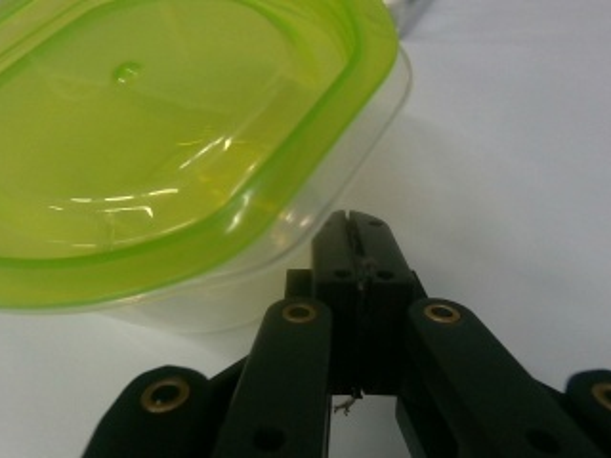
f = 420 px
estimated depth of the point at (172, 258) (centimeters) ... 10.7
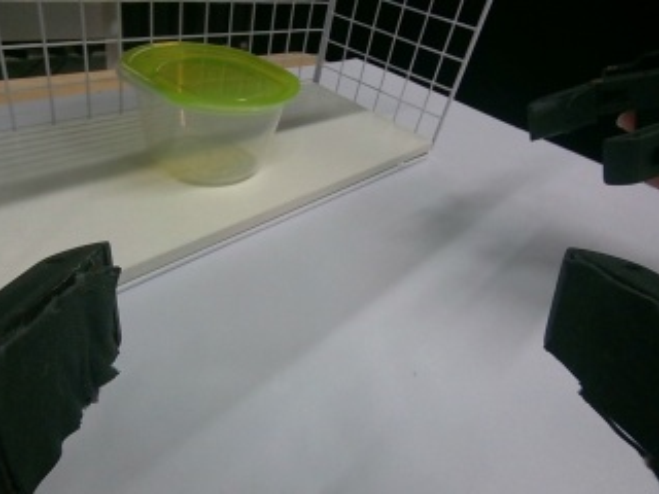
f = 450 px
estimated depth of the point at (577, 332) (centimeters) ... 8.5
